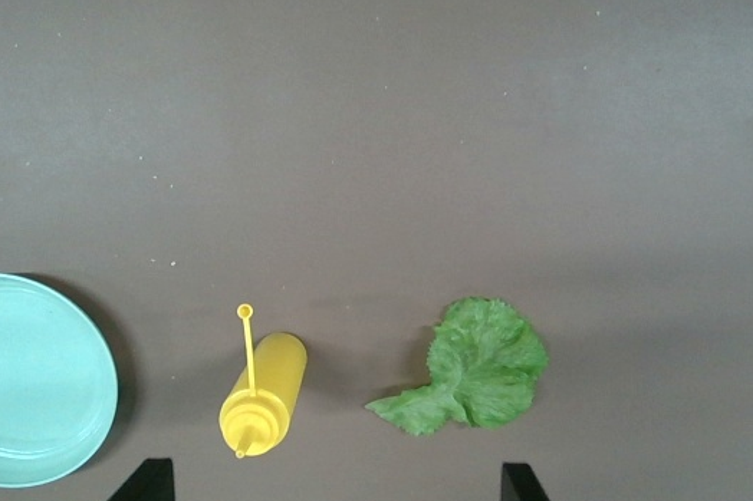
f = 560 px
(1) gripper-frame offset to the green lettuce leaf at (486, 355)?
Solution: 4.4 inches to the right, then 2.2 inches down, then 13.5 inches forward
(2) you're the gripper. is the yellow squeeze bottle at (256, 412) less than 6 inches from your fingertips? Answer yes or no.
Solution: No
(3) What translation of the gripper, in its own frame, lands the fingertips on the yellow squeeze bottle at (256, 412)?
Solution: 2.7 inches to the left, then 2.2 inches down, then 7.8 inches forward
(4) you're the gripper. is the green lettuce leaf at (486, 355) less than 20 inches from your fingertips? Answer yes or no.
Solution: Yes
